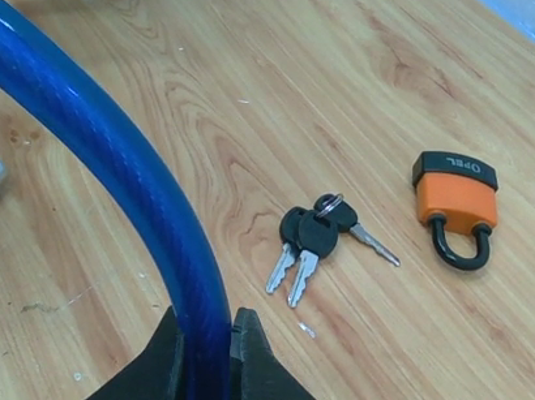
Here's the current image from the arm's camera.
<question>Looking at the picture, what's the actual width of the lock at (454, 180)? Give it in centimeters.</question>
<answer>Approximately 4.4 cm.</answer>
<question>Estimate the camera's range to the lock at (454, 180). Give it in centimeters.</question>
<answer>Approximately 31.4 cm.</answer>
